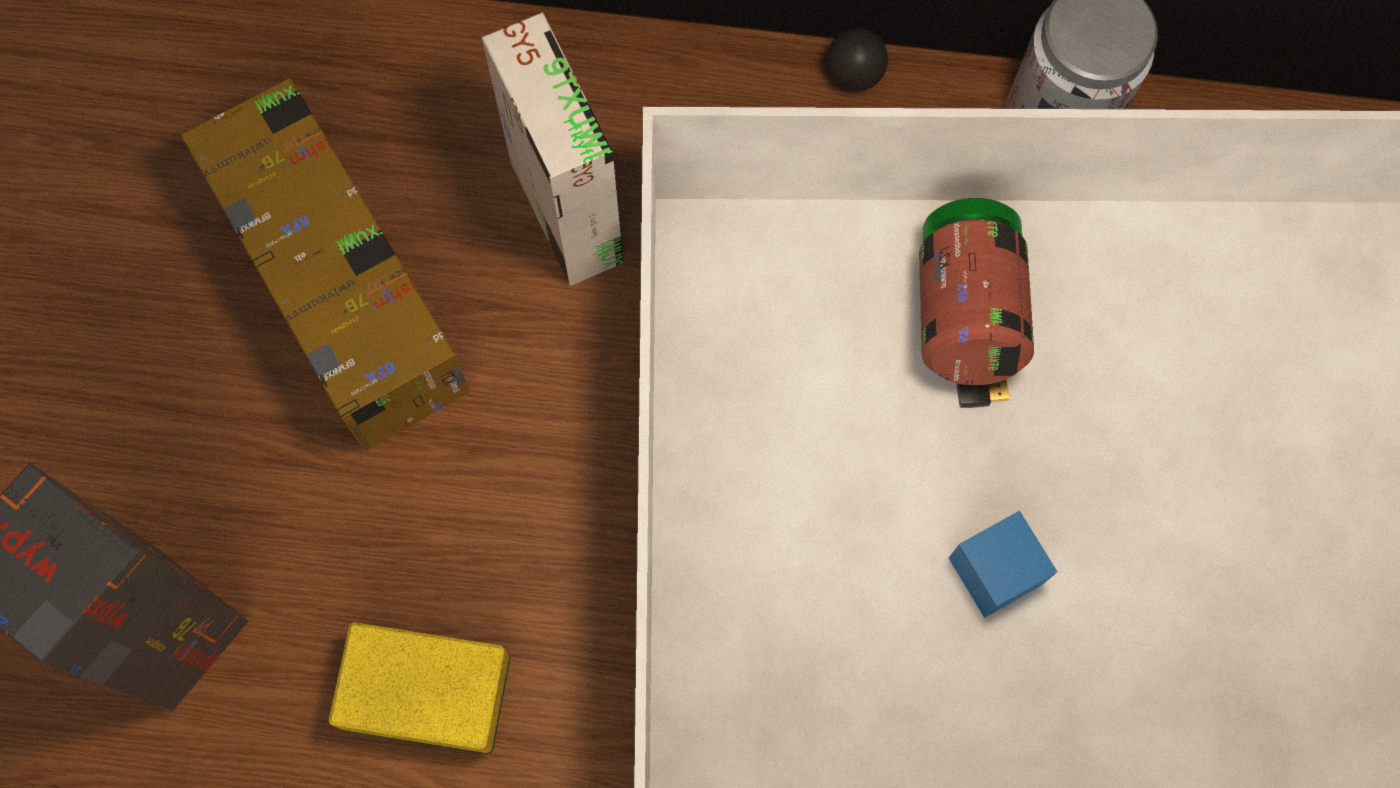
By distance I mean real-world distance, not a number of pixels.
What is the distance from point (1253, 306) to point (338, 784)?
2.041ft

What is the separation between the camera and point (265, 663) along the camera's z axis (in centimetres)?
96.6

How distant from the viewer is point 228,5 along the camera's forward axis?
1.091 m

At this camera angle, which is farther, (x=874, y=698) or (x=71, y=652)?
(x=874, y=698)

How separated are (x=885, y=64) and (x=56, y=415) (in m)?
0.556

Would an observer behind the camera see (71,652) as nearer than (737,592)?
Yes

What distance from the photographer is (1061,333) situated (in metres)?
1.026

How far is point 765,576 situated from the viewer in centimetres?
98.0

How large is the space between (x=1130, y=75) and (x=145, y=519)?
0.634m

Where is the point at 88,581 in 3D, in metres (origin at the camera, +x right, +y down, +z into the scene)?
(-0.284, 0.087, 0.771)

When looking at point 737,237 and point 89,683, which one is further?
point 737,237

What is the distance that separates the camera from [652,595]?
3.204 feet

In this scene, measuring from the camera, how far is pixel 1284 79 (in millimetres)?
1228

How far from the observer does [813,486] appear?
997 mm

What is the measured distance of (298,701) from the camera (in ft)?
3.148

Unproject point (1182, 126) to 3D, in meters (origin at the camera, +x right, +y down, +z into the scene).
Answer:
(0.276, -0.153, 0.951)

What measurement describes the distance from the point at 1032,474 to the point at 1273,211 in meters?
0.237
